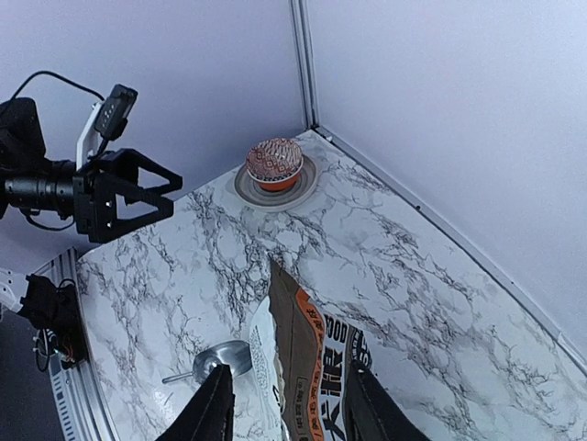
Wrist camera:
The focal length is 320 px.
Query: What is the distance between the camera and the surface at column 150, row 382?
A. 0.154 m
B. 0.221 m
C. 0.319 m
D. 0.458 m
Result: D.
Query: What's the range from the camera to the surface at column 205, row 293?
A. 1.174 m
B. 0.561 m
Result: B.
Query: Estimate depth: the surface at column 270, row 244.
A. 0.954 m
B. 0.391 m
C. 1.489 m
D. 0.611 m
Result: D.
Query: Estimate the distance between the camera and the surface at column 96, row 373.
A. 0.760 m
B. 0.474 m
Result: B.
Query: What's the z-distance of the surface at column 403, row 35 from the camera?
A. 0.130 m
B. 0.242 m
C. 0.452 m
Result: C.
Query: What is the depth value of the surface at column 60, row 26?
A. 0.231 m
B. 0.134 m
C. 0.688 m
D. 0.398 m
Result: D.
Query: Does the surface at column 48, row 18 lie beyond 0.2 m of the camera?
A. Yes
B. No
Result: A.
